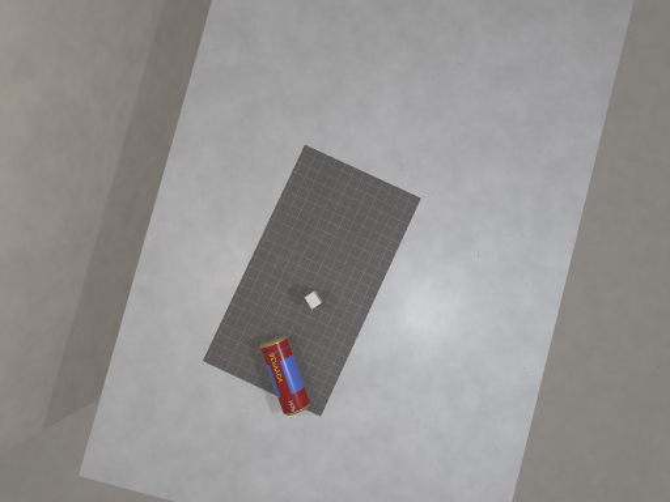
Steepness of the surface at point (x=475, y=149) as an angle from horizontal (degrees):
0
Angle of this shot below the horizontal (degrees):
88
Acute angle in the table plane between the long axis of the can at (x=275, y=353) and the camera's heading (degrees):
19
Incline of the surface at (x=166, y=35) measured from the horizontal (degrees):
90
